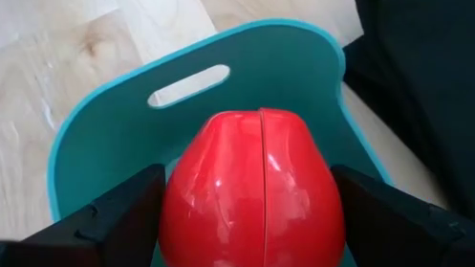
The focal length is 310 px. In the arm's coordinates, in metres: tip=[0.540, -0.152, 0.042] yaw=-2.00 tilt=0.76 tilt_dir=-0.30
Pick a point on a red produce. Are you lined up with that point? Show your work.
Red produce: at (249, 203)
Where the gripper would land, going straight down: (252, 181)
Error right in the image ≈ 0.000 m
Error up in the image ≈ -0.012 m
Image right, in the arm's axes = (cos(yaw), sin(yaw)) = (cos(-2.00), sin(-2.00)) = (-0.416, -0.909)
Image up, in the arm's axes = (-sin(yaw), cos(yaw)) = (0.909, -0.416)
Move = error right × image right + error up × image up = 0.000 × (-0.416, -0.909) + (-0.012) × (0.909, -0.416) = (-0.011, 0.005) m
New position = tip + move = (0.540, -0.152) + (-0.011, 0.005) = (0.529, -0.147) m
Distance to move = √((-0.011)² + 0.005²) = 0.012 m
Lined up (within 0.02 m)? 0.012 < 0.02, so yes
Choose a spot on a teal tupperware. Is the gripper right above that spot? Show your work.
Teal tupperware: at (97, 124)
Where the gripper would land, going straight down: (252, 181)
Error right in the image ≈ -0.052 m
Error up in the image ≈ 0.017 m
Image right, in the arm's axes = (cos(yaw), sin(yaw)) = (cos(-2.00), sin(-2.00)) = (-0.416, -0.909)
Image up, in the arm's axes = (-sin(yaw), cos(yaw)) = (0.909, -0.416)
Move = error right × image right + error up × image up = -0.052 × (-0.416, -0.909) + 0.017 × (0.909, -0.416) = (0.037, 0.040) m
New position = tip + move = (0.540, -0.152) + (0.037, 0.040) = (0.577, -0.112) m
Distance to move = √(0.037² + 0.040²) = 0.054 m
Lined up (within 0.02 m)? 0.054 ≥ 0.02, so no
